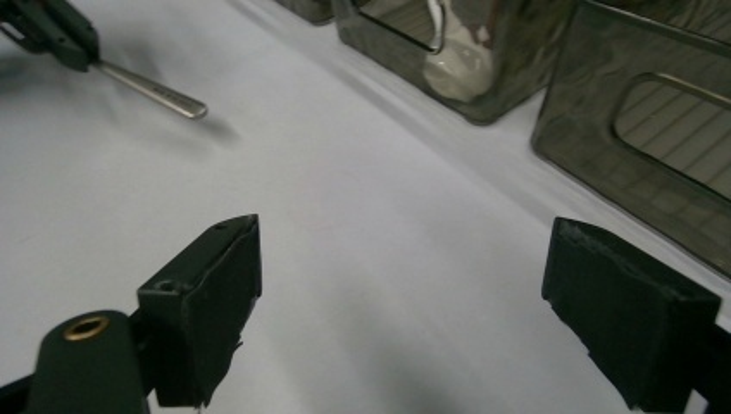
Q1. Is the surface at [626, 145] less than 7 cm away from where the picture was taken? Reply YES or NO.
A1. NO

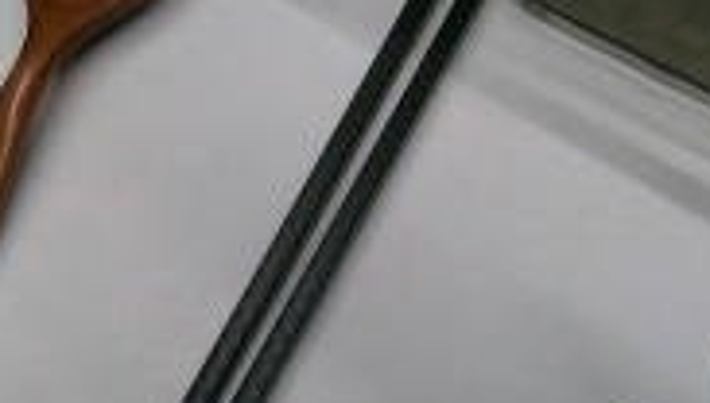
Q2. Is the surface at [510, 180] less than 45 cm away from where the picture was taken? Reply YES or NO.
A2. YES

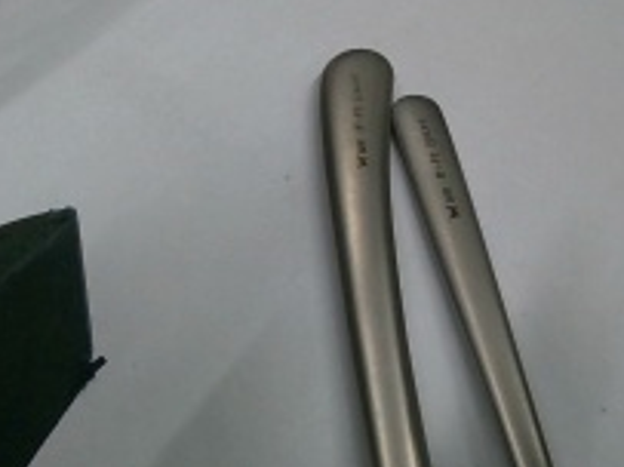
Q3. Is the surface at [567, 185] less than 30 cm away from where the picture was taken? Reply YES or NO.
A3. YES

